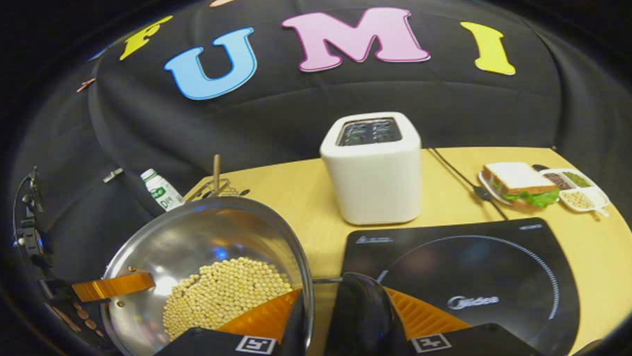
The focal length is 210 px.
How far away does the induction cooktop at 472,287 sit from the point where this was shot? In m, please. ~0.135 metres
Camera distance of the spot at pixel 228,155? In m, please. ~0.765 metres
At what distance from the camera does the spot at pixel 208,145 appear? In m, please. ~0.737 metres
